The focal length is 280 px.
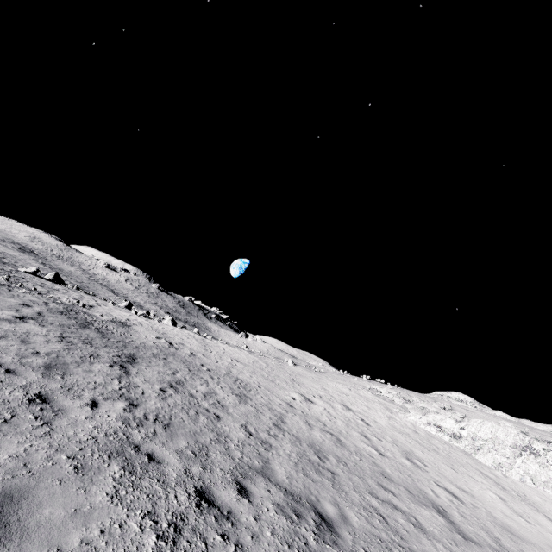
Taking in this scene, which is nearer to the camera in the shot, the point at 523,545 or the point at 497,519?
the point at 523,545

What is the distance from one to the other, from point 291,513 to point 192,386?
7.08 m

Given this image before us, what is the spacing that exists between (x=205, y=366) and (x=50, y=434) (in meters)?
12.0

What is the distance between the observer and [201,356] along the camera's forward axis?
1923 centimetres

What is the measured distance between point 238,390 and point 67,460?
1002 centimetres

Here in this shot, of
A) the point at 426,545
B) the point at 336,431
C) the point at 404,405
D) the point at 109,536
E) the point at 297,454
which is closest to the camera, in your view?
the point at 109,536

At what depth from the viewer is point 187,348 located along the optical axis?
66.3 feet

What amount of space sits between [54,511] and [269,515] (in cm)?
369

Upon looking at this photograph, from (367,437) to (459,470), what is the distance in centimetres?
442

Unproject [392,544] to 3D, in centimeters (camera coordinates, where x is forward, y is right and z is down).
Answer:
(621, 261, 605)

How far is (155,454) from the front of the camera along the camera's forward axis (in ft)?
19.0

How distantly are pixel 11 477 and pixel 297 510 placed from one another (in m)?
5.19

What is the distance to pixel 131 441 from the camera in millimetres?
5902

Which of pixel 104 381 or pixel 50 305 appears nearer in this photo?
pixel 104 381

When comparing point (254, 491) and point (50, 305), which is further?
point (50, 305)

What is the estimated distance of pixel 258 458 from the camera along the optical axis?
7.63 meters

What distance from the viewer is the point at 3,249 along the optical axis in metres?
52.4

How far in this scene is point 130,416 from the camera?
273 inches

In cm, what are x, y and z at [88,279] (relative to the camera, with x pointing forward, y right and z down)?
(7388, -5021, 81)

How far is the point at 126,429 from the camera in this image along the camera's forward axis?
627 centimetres

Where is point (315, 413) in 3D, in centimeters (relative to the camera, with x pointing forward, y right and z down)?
(1503, 214, 749)

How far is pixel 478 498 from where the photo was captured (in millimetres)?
10953

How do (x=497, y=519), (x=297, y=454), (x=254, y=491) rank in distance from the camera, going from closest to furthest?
(x=254, y=491) → (x=297, y=454) → (x=497, y=519)
